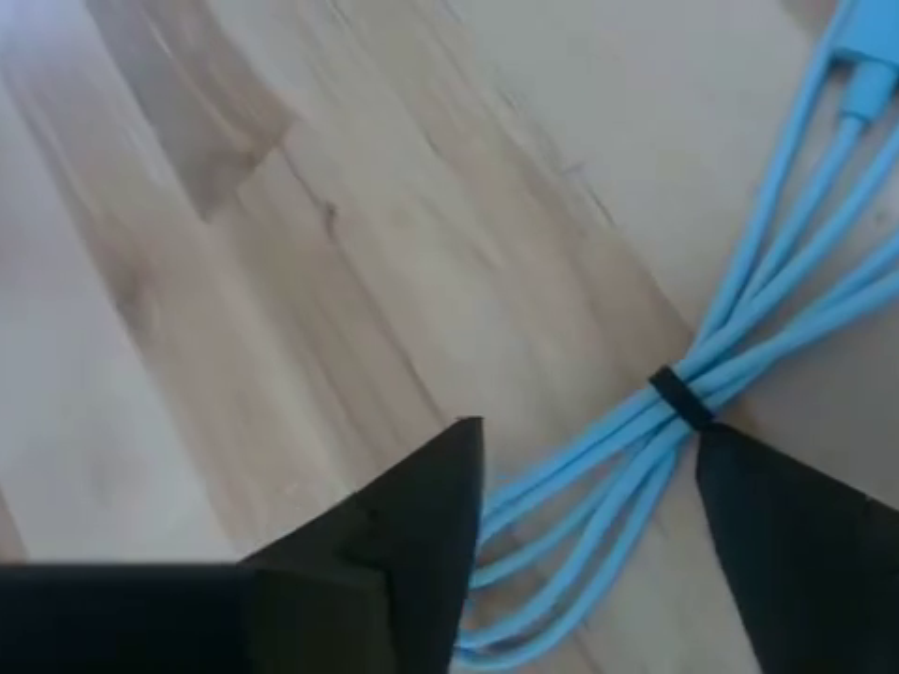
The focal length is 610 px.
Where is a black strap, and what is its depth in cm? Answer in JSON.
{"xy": [667, 382], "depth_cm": 9.8}
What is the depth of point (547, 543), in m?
0.112
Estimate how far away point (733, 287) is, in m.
0.095
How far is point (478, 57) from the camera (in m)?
0.114
